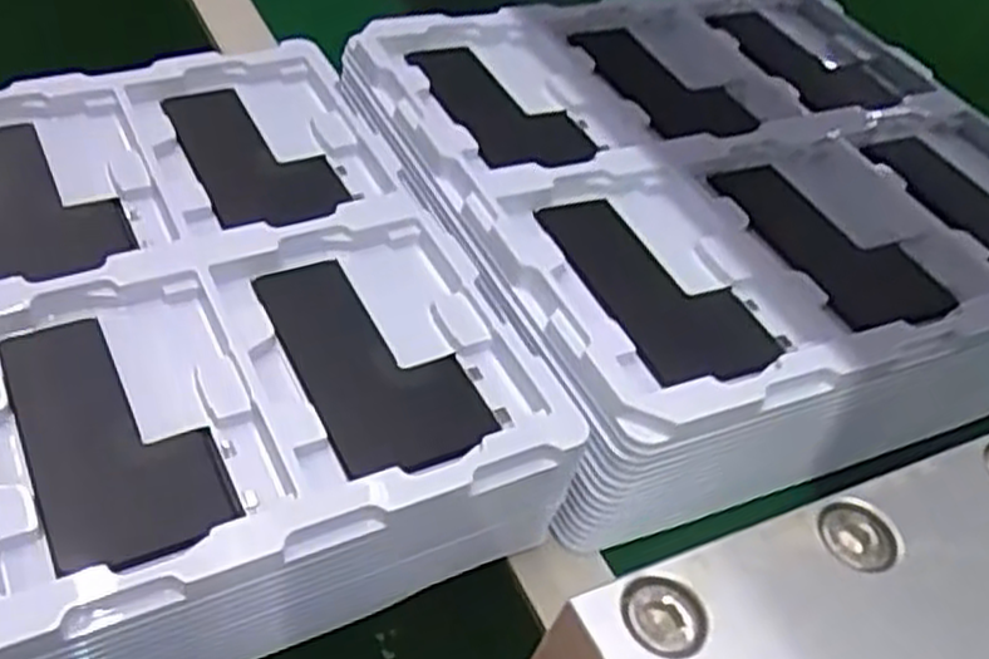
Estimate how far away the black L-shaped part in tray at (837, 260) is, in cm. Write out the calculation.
Endpoints: (744, 169), (916, 324)
Physical size ≈ 10.7 cm
Size in pixels = √((916 − 744)² + (324 − 169)²) = 232 px
Focal length ≈ 910 px
Depth = focal length × physical size ÷ size in pixels = 910 × 10.7 ÷ 232 = 42.0 cm
